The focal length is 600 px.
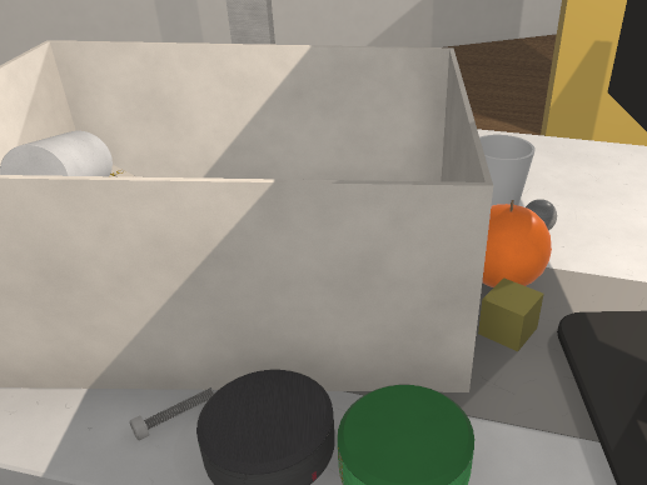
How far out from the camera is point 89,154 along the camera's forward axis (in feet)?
1.594

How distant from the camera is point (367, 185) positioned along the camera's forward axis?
35.1 cm

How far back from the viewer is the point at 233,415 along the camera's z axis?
38.7 cm

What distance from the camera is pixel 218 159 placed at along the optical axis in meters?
0.684

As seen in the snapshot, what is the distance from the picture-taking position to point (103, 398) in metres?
0.457

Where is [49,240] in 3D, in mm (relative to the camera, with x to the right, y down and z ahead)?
(-166, -1, 395)

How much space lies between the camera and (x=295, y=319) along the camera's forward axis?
0.411m

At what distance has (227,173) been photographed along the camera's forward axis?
69.2cm

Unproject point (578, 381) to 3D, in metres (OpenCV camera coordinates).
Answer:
(0.188, 0.103, 0.424)

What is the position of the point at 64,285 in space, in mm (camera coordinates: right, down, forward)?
(-165, 28, 414)

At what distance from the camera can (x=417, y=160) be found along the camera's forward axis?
65.8 centimetres

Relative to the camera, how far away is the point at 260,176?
0.690 meters

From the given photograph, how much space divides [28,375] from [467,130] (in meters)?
0.364
